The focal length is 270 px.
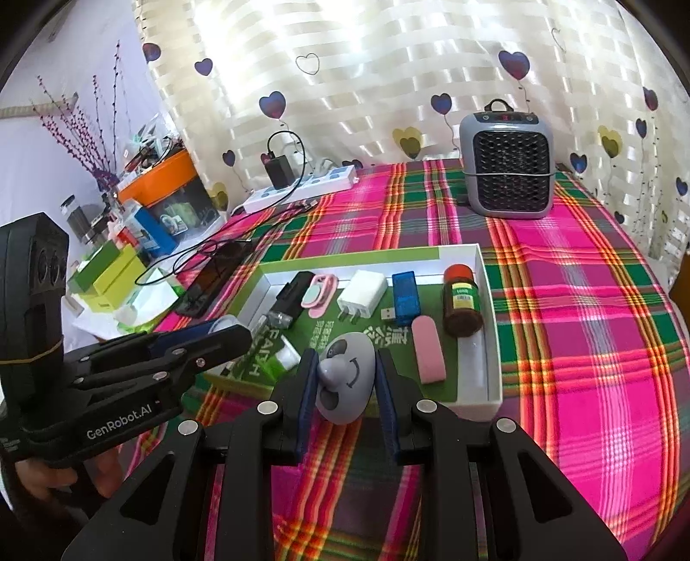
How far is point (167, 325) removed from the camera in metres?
0.333

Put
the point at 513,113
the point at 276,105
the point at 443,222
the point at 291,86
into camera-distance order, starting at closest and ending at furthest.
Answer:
1. the point at 513,113
2. the point at 443,222
3. the point at 291,86
4. the point at 276,105

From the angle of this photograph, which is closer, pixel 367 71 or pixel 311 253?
pixel 311 253

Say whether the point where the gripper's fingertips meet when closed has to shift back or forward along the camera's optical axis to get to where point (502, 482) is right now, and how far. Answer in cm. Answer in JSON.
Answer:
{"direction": "back", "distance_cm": 8.4}

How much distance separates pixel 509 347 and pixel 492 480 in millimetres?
147

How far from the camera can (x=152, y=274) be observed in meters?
0.360

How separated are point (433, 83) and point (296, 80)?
0.269 m

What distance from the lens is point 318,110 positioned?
0.455 m

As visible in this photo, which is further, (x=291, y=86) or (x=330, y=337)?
(x=291, y=86)

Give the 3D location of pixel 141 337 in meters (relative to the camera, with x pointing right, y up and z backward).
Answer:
(-0.135, -0.032, -0.138)

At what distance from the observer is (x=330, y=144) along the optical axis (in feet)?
1.688

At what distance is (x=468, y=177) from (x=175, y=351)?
321 millimetres

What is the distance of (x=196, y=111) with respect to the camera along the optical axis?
0.430 m

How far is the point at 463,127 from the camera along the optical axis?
9.21 inches

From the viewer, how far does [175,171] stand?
1.525 ft

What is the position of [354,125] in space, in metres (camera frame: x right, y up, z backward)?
(0.023, 0.337, -0.472)

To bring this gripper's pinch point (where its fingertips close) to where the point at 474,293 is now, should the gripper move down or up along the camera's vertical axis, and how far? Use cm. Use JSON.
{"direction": "up", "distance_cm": 3.3}

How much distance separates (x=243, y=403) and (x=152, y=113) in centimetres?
78.2

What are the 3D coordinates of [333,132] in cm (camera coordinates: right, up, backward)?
(-2.0, 33.2, -49.1)

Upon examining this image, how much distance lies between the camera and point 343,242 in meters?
0.341

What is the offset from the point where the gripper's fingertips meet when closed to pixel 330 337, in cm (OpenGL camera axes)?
(-1.2, -0.6, -10.2)

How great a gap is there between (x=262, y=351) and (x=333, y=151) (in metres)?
0.464

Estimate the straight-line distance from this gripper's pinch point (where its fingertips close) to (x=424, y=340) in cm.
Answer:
7.0

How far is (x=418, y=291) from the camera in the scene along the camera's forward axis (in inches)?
9.38

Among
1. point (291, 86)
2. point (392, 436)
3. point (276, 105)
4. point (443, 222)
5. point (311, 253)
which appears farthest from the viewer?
point (276, 105)

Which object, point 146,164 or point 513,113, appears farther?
point 146,164

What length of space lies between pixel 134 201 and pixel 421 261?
644mm
